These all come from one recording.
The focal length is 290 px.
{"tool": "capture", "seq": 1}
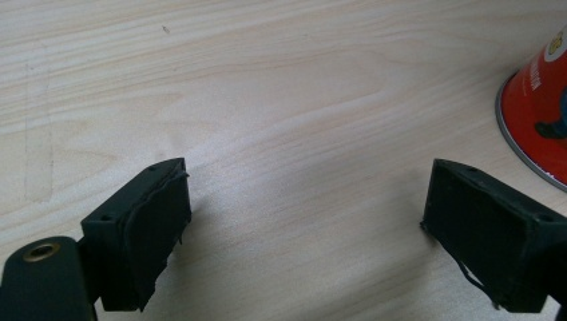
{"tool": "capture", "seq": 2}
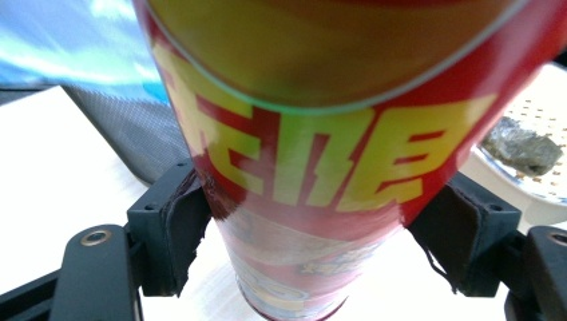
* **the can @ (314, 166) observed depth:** 4.4 centimetres
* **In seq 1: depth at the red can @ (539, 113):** 10.2 centimetres
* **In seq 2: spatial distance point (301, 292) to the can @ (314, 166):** 6.0 centimetres
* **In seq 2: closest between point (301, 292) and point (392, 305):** point (301, 292)
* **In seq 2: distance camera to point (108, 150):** 35.5 centimetres
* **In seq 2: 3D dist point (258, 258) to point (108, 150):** 35.0 centimetres
